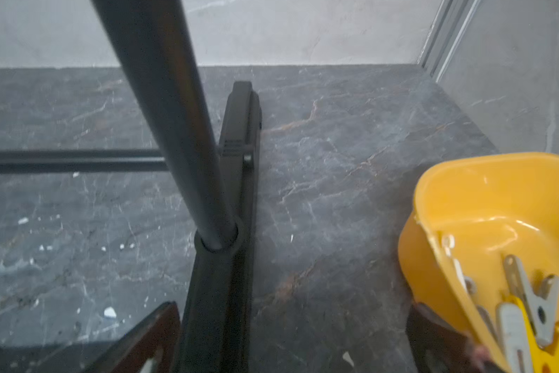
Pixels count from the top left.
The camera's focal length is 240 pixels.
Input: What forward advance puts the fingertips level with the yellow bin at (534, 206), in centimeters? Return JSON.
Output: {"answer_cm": 11.0}
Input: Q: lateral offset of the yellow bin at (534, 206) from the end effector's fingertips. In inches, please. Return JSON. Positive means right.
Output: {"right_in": 8.0}
